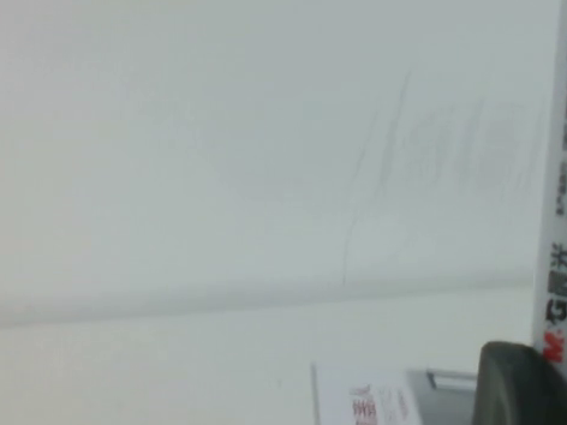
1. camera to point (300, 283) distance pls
It's 55.5 cm away.
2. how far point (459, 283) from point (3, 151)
Estimated: 36.3 cm.
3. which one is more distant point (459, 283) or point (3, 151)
Looks like point (459, 283).
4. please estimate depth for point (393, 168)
That's 53.4 cm.
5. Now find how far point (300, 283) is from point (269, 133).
It comes to 12.7 cm.
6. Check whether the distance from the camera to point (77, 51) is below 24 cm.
no
